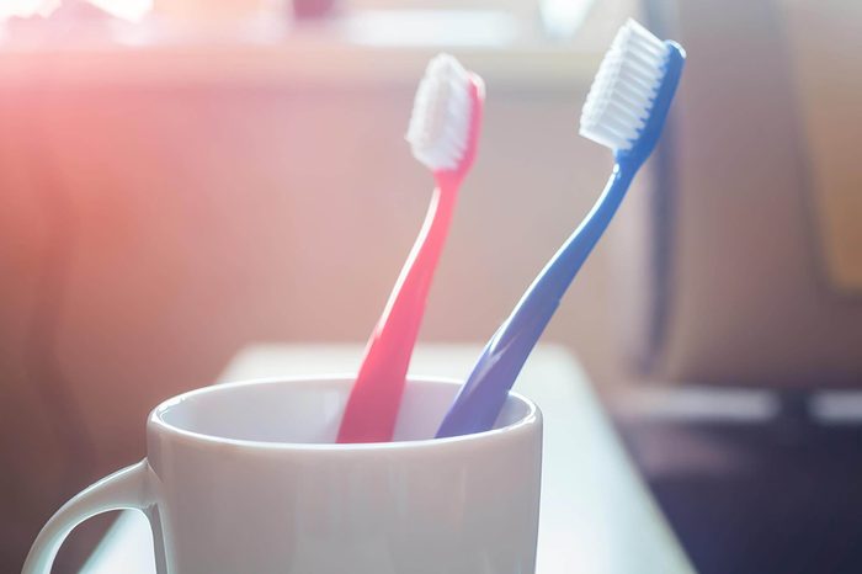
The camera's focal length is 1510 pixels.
approx. length of the toothbrush head at (x=632, y=92): 27 millimeters
the toothbrush at (x=629, y=138) depth from viewpoint: 339 millimeters
the toothbrush head at (x=632, y=92) distance from lens: 330 millimeters
the pink toothbrush at (x=408, y=298) depth (from camera): 361 millimeters
true length of the mug rim: 82 millimeters
